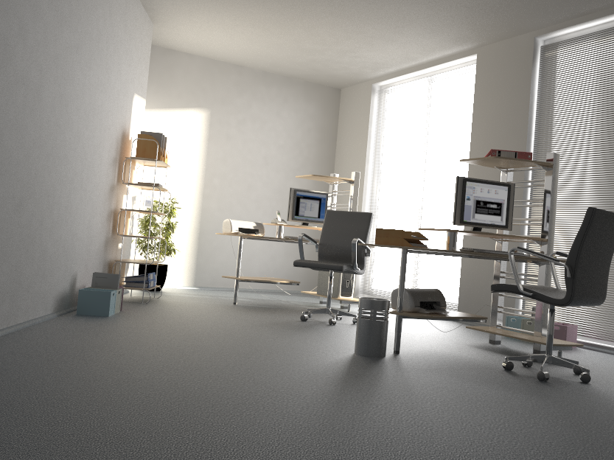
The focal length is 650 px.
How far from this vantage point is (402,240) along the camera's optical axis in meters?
4.53

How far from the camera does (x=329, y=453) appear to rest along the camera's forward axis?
2197 mm

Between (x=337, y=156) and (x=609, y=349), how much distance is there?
196 inches

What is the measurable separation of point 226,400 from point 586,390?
211cm

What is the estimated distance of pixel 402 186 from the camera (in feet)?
27.3

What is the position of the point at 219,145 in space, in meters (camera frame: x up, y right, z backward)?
(1.11, -1.15, -8.60)

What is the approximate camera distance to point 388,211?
8.33m

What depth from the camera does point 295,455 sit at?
215 cm

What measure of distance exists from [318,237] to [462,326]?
3.25 meters

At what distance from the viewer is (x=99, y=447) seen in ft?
6.88

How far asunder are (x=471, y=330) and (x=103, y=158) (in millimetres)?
3756

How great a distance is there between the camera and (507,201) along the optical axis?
5.06m

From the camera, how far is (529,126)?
635 centimetres

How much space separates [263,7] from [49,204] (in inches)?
120

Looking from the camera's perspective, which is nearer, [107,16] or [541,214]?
[107,16]

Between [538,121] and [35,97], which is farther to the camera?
[538,121]

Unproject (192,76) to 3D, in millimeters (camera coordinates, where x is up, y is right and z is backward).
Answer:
(1969, -1460, -8400)

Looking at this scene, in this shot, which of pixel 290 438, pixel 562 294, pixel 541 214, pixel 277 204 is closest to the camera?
pixel 290 438

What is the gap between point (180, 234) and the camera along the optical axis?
8.38 meters

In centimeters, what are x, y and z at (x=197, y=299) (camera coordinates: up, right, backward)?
(-75, -117, -709)

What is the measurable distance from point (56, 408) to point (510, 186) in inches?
148

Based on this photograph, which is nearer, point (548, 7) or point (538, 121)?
point (548, 7)

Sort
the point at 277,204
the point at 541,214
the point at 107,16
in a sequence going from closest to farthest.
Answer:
the point at 107,16 → the point at 541,214 → the point at 277,204
